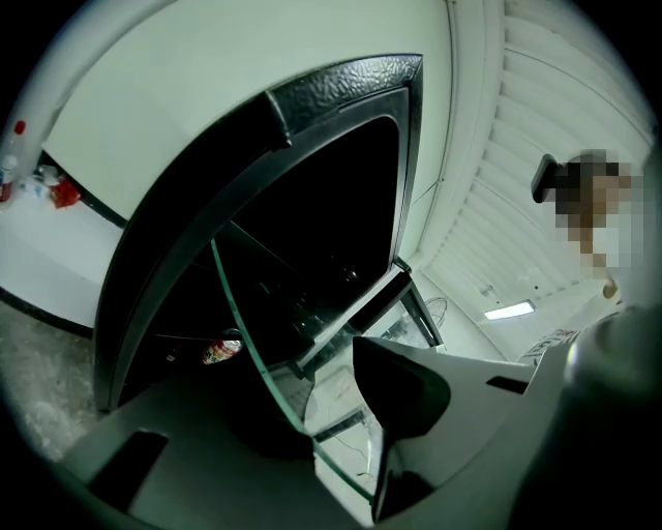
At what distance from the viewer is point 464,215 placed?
180.1 centimetres

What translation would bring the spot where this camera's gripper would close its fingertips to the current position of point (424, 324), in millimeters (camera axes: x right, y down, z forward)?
(240, 109, 262)

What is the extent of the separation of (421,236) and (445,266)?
1084 mm

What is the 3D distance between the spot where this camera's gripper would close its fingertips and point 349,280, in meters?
0.232

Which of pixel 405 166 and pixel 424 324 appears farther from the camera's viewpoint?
pixel 424 324

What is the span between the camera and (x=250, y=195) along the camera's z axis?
6.0 cm

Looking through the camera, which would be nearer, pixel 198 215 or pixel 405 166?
pixel 198 215

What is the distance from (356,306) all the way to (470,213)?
7.939 feet

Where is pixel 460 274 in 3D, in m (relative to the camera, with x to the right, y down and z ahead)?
(2.575, 0.209, 2.632)

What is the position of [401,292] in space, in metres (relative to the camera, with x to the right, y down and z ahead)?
(0.148, 0.060, 0.316)

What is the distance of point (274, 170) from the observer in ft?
0.193

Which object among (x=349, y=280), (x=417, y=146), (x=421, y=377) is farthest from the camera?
(x=349, y=280)

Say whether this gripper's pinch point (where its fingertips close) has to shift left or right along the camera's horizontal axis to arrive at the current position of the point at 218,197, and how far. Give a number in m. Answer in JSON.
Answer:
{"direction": "left", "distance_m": 0.054}

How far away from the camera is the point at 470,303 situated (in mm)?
2779

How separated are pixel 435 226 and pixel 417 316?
2.354m

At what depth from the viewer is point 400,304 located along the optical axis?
0.352m

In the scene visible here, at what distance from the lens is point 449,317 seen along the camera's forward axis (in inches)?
115.79

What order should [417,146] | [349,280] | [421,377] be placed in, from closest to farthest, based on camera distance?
[421,377]
[417,146]
[349,280]

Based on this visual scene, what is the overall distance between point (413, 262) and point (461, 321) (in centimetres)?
188.8

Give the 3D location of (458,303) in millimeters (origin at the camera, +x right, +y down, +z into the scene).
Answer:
(2996, 939, 3076)

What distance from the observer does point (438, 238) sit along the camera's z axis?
7.827 feet

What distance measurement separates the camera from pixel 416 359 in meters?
0.061

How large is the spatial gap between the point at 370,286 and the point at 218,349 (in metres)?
0.370

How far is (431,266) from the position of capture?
335.7cm

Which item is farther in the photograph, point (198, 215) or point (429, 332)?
point (429, 332)

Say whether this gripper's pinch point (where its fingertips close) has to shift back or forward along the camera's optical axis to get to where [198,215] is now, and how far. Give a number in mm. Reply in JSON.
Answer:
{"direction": "back", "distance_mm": 60}

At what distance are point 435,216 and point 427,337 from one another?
2.182 m
